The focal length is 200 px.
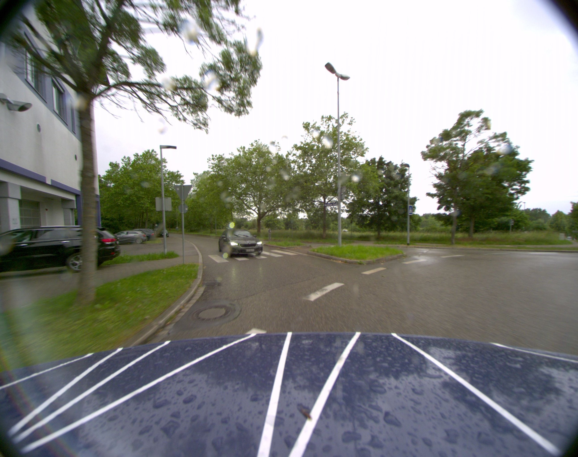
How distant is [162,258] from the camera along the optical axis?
10865mm

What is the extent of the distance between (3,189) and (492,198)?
34075 millimetres

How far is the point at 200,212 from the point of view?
48.7 metres

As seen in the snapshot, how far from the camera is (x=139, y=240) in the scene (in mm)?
21819

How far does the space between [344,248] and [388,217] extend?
627 inches

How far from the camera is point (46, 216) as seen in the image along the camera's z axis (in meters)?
18.1

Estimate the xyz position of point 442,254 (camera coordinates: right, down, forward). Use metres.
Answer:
(8.72, 1.33, 11.63)

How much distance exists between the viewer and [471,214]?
19459 mm

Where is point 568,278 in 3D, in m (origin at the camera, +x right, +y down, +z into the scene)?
(8.47, 1.44, 6.18)

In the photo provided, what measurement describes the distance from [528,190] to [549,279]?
665 inches

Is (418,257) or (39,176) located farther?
(39,176)

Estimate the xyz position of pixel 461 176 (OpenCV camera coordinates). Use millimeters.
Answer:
(11424, -3600, 13566)

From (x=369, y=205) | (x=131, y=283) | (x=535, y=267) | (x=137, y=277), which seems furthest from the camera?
(x=369, y=205)

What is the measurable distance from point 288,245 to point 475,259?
10556mm

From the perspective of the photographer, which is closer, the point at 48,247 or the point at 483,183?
the point at 48,247

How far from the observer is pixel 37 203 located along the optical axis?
17771 mm

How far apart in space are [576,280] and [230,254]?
1257cm

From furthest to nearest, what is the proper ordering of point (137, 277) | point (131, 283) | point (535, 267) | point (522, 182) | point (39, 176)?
1. point (522, 182)
2. point (39, 176)
3. point (535, 267)
4. point (137, 277)
5. point (131, 283)

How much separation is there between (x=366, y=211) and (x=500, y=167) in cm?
1388

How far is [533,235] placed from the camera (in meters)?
18.4

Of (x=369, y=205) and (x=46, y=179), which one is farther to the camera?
(x=369, y=205)

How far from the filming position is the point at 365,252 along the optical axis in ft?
32.2

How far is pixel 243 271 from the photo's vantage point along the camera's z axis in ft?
25.7
